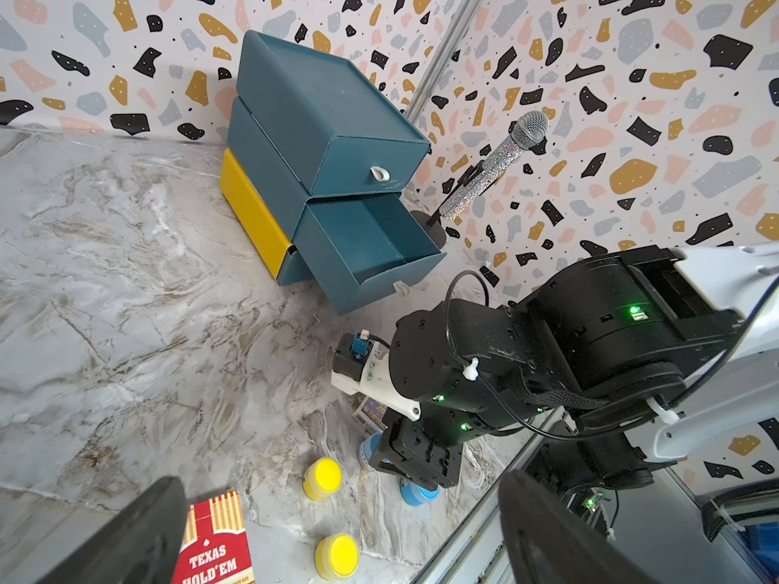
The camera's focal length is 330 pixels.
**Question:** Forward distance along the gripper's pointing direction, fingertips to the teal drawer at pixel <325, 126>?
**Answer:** Approximately 0.314 m

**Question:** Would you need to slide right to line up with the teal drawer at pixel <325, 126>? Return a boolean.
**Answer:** False

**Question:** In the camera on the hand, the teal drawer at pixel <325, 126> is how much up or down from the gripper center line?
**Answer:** Up: 0.088 m

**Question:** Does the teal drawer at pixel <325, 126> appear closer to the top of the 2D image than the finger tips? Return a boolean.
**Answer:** True

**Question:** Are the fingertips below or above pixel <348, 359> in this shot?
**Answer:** Below

